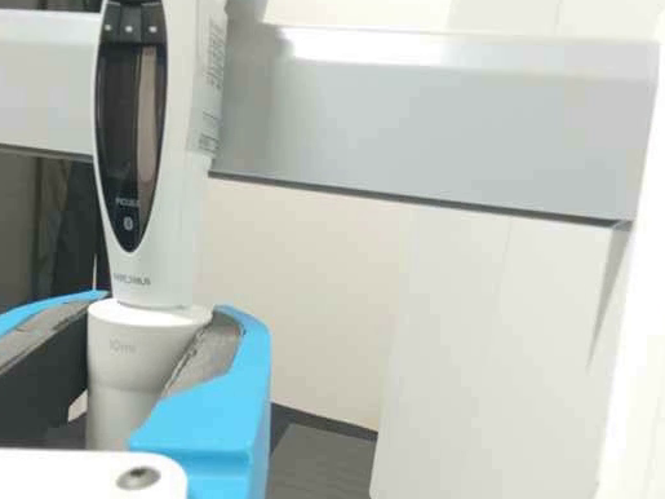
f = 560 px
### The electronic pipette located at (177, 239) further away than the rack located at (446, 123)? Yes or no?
no

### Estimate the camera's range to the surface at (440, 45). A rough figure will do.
It's about 7in away.

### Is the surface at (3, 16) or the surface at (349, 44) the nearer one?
Closer: the surface at (349, 44)

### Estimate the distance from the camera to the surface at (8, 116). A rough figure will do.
I'd estimate 8in.

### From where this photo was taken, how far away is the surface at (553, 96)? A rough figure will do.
6in, roughly.

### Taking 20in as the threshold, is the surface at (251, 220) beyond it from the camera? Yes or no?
yes

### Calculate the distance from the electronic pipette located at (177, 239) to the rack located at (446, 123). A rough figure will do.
Roughly 3in.

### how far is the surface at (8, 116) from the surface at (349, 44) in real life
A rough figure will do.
That's roughly 5in.

